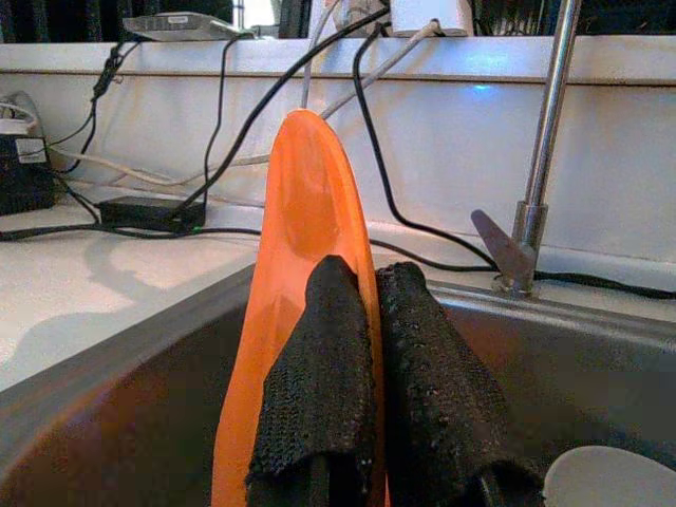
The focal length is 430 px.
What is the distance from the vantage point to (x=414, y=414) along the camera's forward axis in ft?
0.202

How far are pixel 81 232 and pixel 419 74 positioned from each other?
1.453ft

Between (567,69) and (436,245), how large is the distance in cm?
20.2

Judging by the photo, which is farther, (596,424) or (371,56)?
(371,56)

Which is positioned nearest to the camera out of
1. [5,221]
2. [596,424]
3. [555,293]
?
[596,424]

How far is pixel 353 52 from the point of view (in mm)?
438

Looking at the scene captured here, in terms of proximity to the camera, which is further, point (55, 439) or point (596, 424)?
point (596, 424)

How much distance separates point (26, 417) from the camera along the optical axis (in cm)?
21.5

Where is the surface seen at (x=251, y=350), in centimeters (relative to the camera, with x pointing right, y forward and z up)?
(-4.8, 23.8, -5.6)

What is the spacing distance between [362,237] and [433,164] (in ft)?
1.279

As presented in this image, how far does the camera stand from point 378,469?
0.066 metres

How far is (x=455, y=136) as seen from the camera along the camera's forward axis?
1.460 feet

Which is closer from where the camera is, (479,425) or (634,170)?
(479,425)

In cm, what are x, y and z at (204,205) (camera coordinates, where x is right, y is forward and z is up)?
(-17.2, 54.8, 5.7)

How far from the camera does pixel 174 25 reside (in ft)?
1.541

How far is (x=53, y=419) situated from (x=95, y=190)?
493 mm

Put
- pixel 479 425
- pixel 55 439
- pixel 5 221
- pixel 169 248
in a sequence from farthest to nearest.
pixel 5 221, pixel 169 248, pixel 55 439, pixel 479 425

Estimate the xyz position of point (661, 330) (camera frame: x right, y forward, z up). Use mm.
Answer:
(264, 343, -65)

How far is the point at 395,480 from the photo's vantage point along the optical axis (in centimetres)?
6.3

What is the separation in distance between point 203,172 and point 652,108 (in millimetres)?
490

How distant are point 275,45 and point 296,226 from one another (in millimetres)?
361

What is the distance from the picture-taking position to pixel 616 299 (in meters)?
0.396

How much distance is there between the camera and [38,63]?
620 mm
